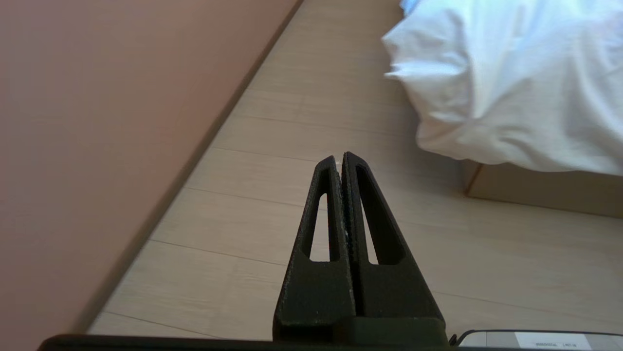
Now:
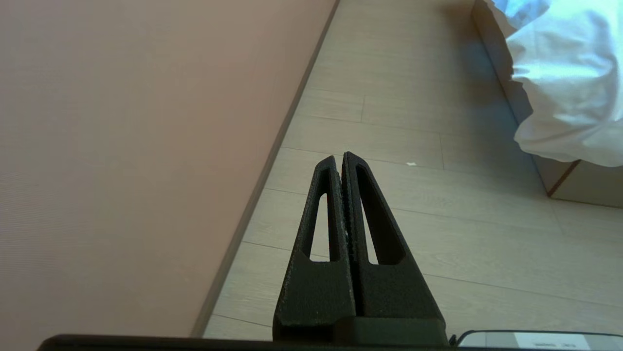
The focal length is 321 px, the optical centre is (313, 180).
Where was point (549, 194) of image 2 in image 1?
[466, 192]
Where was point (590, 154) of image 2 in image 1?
[469, 151]
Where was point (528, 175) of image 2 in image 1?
[450, 174]
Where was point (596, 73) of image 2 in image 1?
[455, 71]
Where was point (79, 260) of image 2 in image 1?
out of view
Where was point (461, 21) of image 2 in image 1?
hidden
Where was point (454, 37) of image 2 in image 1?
hidden
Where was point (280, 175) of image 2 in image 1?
[202, 175]
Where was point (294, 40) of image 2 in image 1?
[223, 41]
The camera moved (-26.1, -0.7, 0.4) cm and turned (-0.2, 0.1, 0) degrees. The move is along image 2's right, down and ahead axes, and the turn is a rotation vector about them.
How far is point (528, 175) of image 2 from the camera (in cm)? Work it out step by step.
In image 1: (450, 174)
Lens distortion: small
Without the rotation = (450, 174) rotated by (0.2, -0.1, 0) degrees = (449, 173)
Disparity in x = 449 - 528 = -79 px
Pixels from centre = 449 - 313 = 136 px
Depth = (focal length · move right - pixels from centre · move ahead) / disparity = (321 · (-26.1) - 136 · 0.4) / (-79) = (-8378.1 - 54.4) / (-79) = -8432.5 / (-79) = 106.7 cm
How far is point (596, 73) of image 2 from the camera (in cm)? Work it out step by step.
In image 1: (455, 71)
Lens distortion: small
Without the rotation = (455, 71) rotated by (0.2, -0.1, 0) degrees = (454, 70)
Disparity in x = 454 - 596 = -142 px
Pixels from centre = 454 - 313 = 141 px
Depth = (focal length · move right - pixels from centre · move ahead) / disparity = (321 · (-26.1) - 141 · 0.4) / (-142) = (-8378.1 - 56.4) / (-142) = -8434.5 / (-142) = 59.4 cm
